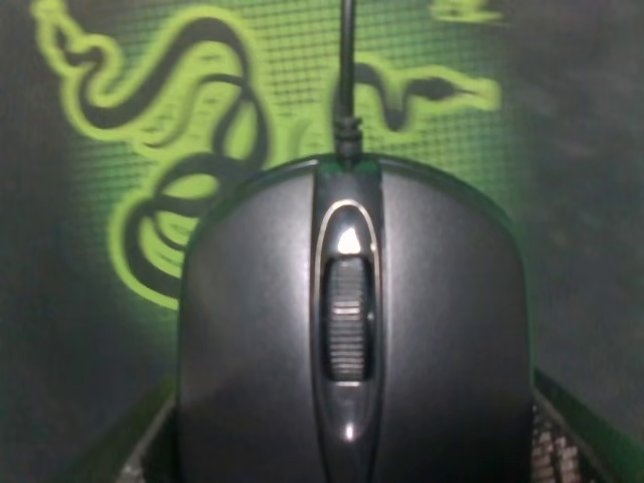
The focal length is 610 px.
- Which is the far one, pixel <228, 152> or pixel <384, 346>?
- Pixel <228, 152>.
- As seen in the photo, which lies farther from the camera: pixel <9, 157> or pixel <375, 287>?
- Pixel <9, 157>.
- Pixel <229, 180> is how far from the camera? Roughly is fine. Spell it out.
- Twenty-one centimetres.
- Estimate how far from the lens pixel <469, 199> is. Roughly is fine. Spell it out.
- Nine centimetres.
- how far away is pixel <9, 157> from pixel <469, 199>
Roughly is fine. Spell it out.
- Seventeen centimetres.
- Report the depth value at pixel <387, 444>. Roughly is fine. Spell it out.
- Nine centimetres.
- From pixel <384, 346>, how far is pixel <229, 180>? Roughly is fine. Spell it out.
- Thirteen centimetres.
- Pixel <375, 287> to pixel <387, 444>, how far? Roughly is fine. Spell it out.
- Two centimetres.
